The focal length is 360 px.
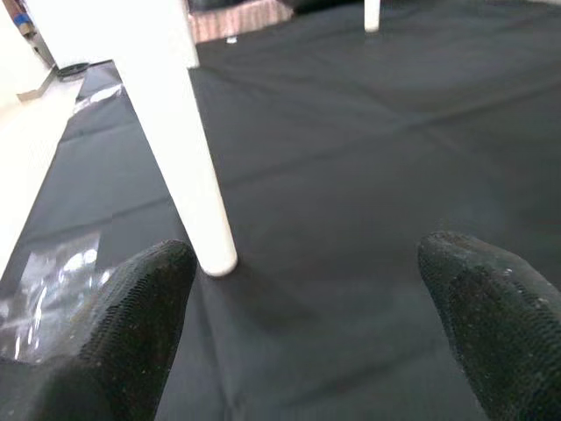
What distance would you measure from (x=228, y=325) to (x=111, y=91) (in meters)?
0.50

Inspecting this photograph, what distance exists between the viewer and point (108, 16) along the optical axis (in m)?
0.14

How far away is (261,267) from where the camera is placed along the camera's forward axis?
0.25m

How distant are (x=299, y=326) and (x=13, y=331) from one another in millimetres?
193

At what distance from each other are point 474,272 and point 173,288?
68 mm

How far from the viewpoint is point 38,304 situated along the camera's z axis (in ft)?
0.84

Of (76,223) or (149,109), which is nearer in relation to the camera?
(149,109)

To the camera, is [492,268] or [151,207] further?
[151,207]

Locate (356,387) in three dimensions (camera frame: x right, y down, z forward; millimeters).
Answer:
(38, 92, 184)

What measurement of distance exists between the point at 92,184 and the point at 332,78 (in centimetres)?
34.2

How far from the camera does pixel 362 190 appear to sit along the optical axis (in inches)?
12.06

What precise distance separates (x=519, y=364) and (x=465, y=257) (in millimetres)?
25

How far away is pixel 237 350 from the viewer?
20.7 cm

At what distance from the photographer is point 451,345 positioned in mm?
85

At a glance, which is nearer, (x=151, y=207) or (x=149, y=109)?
(x=149, y=109)

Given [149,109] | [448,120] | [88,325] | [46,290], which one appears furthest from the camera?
[448,120]

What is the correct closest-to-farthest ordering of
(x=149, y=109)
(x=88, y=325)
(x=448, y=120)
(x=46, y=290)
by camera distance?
(x=88, y=325), (x=149, y=109), (x=46, y=290), (x=448, y=120)

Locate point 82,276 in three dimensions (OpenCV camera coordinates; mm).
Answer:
(-153, 51, 270)

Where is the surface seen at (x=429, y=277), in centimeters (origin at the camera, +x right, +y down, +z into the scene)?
(3.9, 1.8, 9.6)

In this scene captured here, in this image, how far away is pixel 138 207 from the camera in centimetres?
32.8

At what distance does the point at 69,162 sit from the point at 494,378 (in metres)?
0.46

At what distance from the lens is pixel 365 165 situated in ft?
1.10

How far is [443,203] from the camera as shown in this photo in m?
0.28
